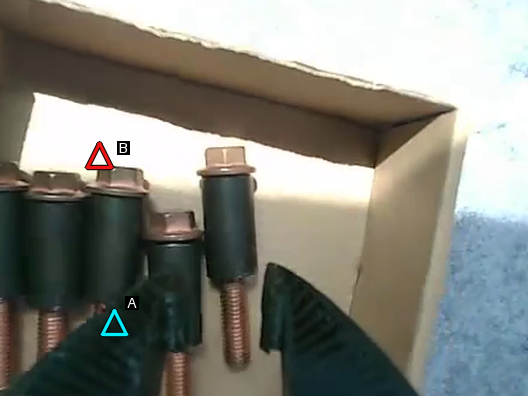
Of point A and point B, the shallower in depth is point A.
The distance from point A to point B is 10 cm.
